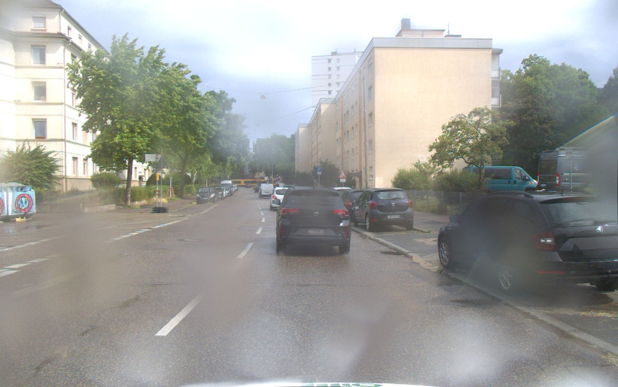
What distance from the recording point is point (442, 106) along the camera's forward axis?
5431cm

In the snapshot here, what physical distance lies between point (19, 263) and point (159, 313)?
5.87 metres

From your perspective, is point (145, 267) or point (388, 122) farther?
point (388, 122)

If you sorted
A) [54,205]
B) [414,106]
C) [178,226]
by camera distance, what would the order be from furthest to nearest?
[414,106] > [54,205] > [178,226]

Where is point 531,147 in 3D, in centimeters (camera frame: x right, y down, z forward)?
(2454, -459, 5874)

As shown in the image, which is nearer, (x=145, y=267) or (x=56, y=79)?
(x=145, y=267)

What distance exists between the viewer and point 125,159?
34.1m

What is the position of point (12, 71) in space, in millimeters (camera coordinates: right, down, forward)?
(-25690, -9619, 44315)

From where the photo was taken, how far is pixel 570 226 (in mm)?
7015

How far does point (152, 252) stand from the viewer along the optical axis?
12.2 m

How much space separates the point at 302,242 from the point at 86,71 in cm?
2773

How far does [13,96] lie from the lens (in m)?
44.3

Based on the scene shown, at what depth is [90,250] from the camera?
40.7 ft

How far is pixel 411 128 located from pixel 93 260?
4642 cm

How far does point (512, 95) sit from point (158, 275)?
192ft

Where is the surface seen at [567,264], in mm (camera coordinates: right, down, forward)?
(3371, 933, 6905)

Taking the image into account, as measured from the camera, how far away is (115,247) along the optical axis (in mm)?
12949

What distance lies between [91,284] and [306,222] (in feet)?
15.2

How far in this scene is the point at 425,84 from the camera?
54.1m

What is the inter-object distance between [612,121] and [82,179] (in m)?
53.6

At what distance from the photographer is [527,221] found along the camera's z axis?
7159mm

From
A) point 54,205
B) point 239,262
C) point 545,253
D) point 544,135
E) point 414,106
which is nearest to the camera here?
point 545,253
